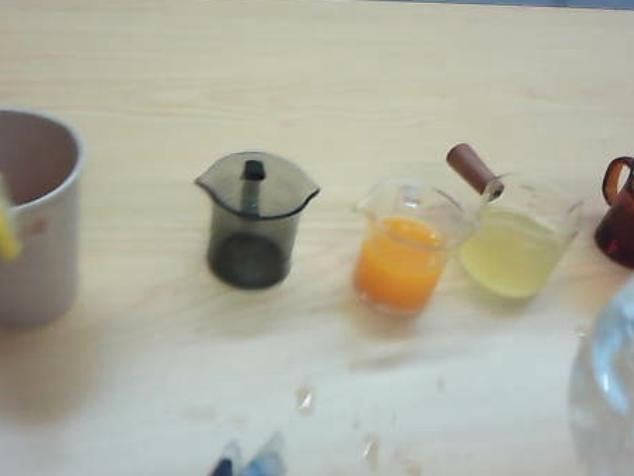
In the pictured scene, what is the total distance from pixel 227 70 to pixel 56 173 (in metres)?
0.265

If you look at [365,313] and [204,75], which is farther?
[204,75]

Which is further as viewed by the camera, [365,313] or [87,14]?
[87,14]

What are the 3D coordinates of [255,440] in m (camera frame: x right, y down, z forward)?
(-0.029, 0.097, 0.308)

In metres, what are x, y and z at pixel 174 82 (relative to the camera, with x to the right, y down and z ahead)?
(-0.117, -0.128, 0.520)

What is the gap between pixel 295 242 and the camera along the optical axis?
410 millimetres

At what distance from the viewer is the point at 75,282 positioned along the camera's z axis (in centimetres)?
33.7

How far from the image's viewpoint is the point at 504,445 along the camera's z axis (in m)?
0.331

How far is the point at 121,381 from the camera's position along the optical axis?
317 mm

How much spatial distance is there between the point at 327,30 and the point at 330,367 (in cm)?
40.5

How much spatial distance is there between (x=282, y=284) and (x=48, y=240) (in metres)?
0.142

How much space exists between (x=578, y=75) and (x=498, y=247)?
0.354m

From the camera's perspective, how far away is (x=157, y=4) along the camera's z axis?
613mm

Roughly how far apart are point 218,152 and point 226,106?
0.063m

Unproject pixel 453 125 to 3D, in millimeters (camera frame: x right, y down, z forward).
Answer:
(117, -96, 547)

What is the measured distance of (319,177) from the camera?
0.463m

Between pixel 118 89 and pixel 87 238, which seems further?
pixel 118 89

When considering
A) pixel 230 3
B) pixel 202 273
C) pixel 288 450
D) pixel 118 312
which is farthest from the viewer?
pixel 230 3

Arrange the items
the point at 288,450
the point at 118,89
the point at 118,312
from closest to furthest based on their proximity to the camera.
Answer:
the point at 288,450 → the point at 118,312 → the point at 118,89

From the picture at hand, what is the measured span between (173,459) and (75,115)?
280 millimetres

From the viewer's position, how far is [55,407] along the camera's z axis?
30.1cm

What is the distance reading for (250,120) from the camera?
501mm

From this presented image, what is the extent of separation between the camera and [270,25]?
0.622m
